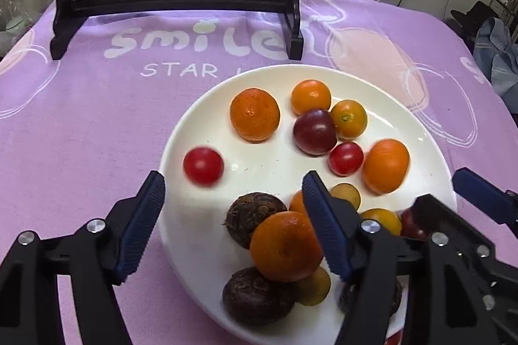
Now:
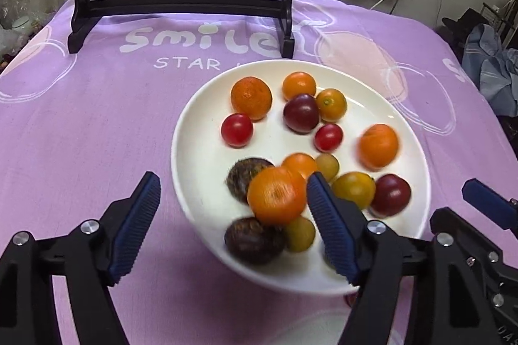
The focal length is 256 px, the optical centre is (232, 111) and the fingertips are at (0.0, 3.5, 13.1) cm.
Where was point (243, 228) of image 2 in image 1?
[245, 286]
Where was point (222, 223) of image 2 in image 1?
[220, 272]
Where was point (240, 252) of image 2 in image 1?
[240, 313]
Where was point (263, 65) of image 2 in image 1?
[269, 71]
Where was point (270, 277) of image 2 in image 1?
[273, 338]
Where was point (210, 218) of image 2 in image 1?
[205, 268]
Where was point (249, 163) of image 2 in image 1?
[252, 201]
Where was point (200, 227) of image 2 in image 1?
[192, 285]
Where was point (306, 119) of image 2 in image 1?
[321, 140]
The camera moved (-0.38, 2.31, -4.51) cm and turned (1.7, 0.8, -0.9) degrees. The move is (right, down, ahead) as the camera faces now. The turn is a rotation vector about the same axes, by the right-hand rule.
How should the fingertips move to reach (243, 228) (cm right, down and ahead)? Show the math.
Match in image 1: (245, 286)
Lens distortion: too large to triangulate
Estimated depth ≈ 16.3 cm
Right of the camera ≈ 0.7 cm
Down from the camera ≈ 8.0 cm
From the fingertips = (right, down, depth) − fingertips = (0.7, 8.0, 16.3) − (0.0, 3.5, 13.1) = (0.7, 4.5, 3.2) cm
Is that point where the fingertips would close? no
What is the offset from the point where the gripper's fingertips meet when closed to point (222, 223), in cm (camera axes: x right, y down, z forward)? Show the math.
Match in image 1: (220, 272)
Lens distortion: too large to triangulate
Estimated depth ≈ 18.8 cm
Right of the camera ≈ -0.8 cm
Down from the camera ≈ 8.8 cm
From the fingertips = (right, down, depth) − fingertips = (-0.8, 8.8, 18.8) − (0.0, 3.5, 13.1) = (-0.8, 5.3, 5.7) cm
Is that point where the fingertips would close? no
